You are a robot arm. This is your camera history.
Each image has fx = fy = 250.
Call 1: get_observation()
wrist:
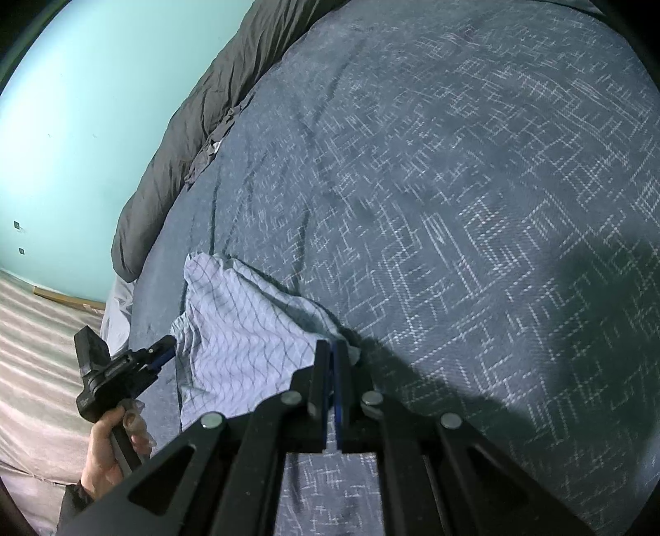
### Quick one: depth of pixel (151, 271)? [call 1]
76.5 cm.

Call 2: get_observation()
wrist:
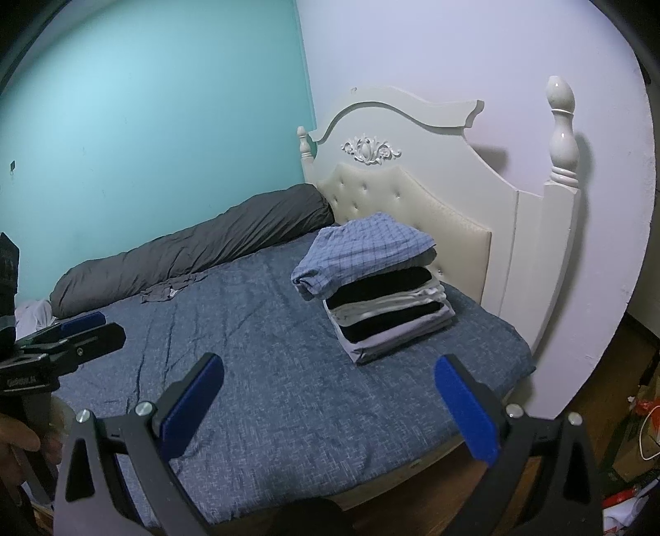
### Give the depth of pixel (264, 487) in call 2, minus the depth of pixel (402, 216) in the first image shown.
16.5 cm.

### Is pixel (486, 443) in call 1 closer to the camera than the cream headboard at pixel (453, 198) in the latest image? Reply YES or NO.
YES.

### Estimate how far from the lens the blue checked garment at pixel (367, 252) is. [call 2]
43.3 cm.

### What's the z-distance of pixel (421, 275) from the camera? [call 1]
11.6 cm.

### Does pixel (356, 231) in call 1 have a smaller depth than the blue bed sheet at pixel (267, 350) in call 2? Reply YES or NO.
YES.

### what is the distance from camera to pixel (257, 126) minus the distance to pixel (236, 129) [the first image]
-13.4 cm.

